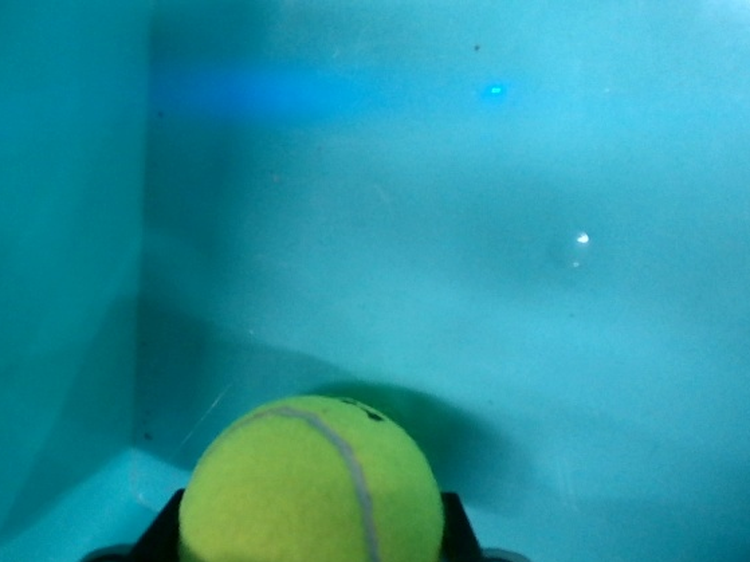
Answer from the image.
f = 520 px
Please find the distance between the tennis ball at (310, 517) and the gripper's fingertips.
About 5.6 cm straight-line.
